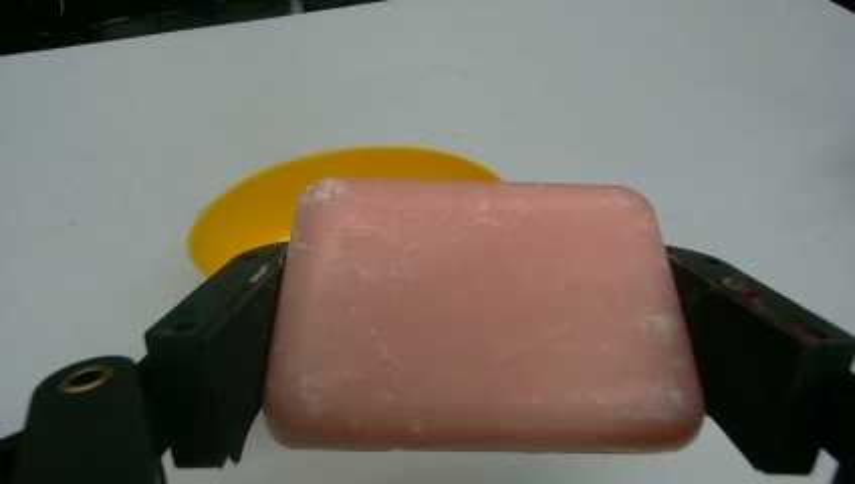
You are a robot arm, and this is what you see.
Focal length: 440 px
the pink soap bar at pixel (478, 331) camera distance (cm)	7.4
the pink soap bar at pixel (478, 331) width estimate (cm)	4.8
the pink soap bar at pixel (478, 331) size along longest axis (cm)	7.1
